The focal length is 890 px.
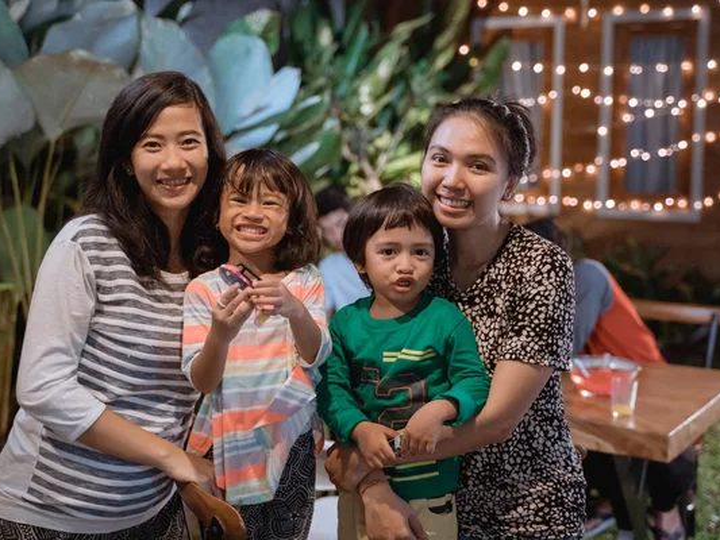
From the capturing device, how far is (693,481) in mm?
3159

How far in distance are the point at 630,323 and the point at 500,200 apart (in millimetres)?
1775

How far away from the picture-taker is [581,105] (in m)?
7.30

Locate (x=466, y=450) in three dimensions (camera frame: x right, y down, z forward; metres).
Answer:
(0.17, 0.29, 1.43)

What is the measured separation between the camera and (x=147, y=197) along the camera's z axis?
1538 millimetres

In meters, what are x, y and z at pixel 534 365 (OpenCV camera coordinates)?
(0.28, 0.15, 1.42)

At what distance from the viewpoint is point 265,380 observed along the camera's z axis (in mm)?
1429

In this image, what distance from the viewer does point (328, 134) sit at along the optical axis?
3.98 meters

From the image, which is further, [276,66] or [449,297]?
[276,66]

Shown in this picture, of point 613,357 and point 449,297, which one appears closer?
point 449,297

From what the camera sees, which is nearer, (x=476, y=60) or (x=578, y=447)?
(x=578, y=447)

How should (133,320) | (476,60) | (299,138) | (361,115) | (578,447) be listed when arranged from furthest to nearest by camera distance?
(476,60)
(361,115)
(299,138)
(578,447)
(133,320)

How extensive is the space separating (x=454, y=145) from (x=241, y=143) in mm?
2263

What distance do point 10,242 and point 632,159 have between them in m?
5.55

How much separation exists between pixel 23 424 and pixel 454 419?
0.72 metres

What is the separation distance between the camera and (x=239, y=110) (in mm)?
3659

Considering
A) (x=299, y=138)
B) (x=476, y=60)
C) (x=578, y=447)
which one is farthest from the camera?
(x=476, y=60)

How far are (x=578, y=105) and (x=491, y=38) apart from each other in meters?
0.97

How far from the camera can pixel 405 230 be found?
150 cm

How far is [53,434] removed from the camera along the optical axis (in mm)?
1456

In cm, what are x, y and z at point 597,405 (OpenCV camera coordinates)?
(66, 38, 247)

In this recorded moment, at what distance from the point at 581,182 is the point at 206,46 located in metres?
3.67

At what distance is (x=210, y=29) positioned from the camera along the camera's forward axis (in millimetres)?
5002
